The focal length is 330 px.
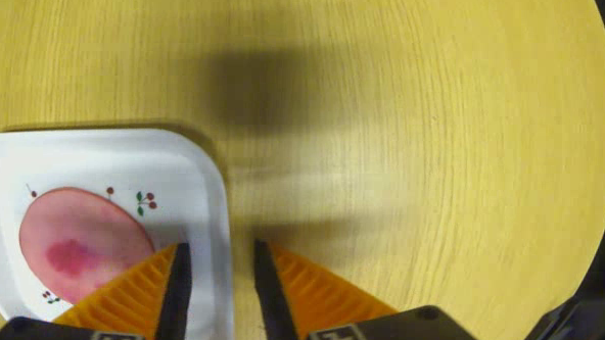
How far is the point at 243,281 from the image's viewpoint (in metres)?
0.170

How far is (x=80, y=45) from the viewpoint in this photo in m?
0.140

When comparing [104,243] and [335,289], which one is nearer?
[335,289]

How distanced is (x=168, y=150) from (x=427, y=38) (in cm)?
15.1

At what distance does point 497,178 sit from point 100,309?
8.00 inches

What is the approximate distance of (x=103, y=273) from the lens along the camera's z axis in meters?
0.157

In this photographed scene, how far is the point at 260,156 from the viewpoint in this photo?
0.160m

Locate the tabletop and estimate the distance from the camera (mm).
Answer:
[374,69], 158 mm

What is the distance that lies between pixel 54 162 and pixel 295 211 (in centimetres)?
13.3

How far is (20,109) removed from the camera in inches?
5.55

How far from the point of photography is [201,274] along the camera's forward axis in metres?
0.166

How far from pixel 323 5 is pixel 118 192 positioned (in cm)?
15.4

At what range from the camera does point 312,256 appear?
0.171 meters

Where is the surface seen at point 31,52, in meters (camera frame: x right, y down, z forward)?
(-0.156, -0.074, 0.136)

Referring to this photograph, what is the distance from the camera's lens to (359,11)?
0.153 metres

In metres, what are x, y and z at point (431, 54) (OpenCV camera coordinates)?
(0.072, -0.065, 0.160)

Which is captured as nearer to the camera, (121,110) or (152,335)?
(152,335)

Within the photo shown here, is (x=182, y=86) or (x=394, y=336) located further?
(x=182, y=86)
